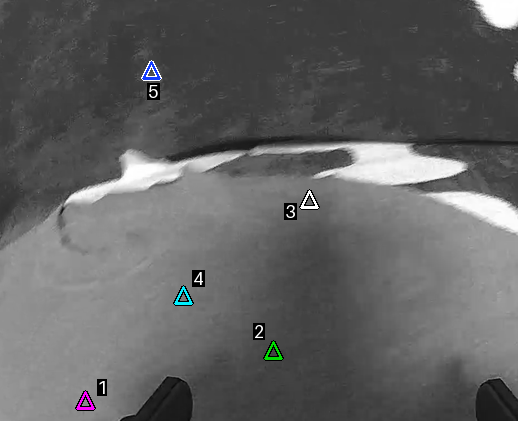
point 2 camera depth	5.3 inches
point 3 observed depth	7.4 inches
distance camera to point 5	8.0 inches
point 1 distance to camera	5.5 inches
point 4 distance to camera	6.6 inches
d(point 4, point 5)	5.6 inches
